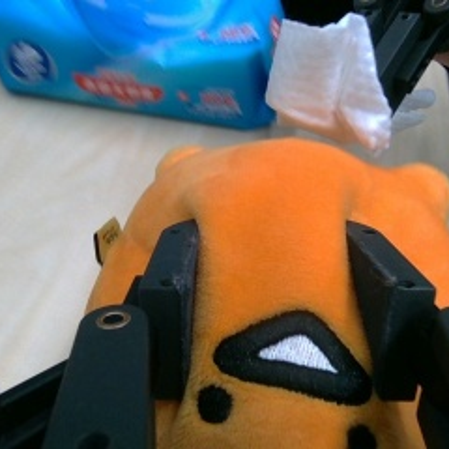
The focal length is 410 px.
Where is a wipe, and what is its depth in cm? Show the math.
Position in the image: (324, 94)
Opposite edges: (268, 83), (378, 83)
Apparent size = 378 - 268 = 110 px
Actual size ≈ 3.4 cm
Distance = focal length × actual size / apparent size = 410 × 3.4 / 110 = 12.7 cm
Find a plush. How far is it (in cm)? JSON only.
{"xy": [272, 191], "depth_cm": 10.2}
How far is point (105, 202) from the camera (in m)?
0.239
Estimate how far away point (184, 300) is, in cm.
7.5
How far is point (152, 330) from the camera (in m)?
0.072
